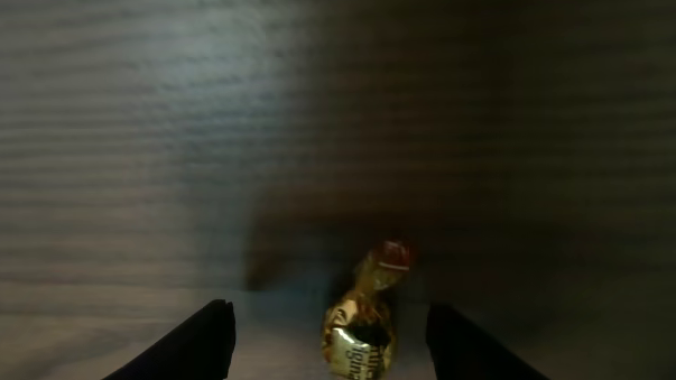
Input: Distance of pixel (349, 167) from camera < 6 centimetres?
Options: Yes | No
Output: No
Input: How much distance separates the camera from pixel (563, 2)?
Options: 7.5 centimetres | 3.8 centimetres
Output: 7.5 centimetres
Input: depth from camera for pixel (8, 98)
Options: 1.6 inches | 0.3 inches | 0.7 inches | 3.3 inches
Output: 3.3 inches
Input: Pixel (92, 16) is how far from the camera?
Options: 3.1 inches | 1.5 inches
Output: 3.1 inches
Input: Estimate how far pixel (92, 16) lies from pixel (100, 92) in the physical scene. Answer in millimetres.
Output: 16 millimetres
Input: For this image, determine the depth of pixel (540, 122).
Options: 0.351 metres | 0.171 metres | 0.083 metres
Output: 0.083 metres
